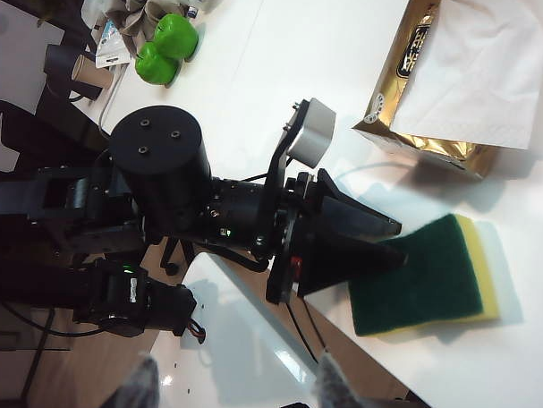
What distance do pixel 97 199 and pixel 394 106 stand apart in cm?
23.0

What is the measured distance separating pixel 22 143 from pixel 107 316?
1.302m

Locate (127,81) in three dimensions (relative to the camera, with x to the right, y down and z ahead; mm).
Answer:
(-398, -338, 1137)

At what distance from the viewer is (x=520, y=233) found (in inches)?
10.76

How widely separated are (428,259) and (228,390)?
30.0 cm

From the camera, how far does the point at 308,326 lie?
145.7 centimetres

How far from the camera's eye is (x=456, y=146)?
10.64 inches

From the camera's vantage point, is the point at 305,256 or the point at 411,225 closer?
the point at 305,256

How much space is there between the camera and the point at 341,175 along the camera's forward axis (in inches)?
16.34

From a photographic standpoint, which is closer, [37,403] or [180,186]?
[180,186]

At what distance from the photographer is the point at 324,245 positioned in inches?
11.54

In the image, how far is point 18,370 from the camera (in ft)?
13.331

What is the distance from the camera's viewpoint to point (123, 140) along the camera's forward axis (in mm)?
255

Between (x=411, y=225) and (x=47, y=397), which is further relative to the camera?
(x=47, y=397)

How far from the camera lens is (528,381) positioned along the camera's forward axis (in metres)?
0.249

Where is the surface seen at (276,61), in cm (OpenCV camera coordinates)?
(0.7, -19.7, 56.2)

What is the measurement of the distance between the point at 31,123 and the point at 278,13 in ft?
4.518
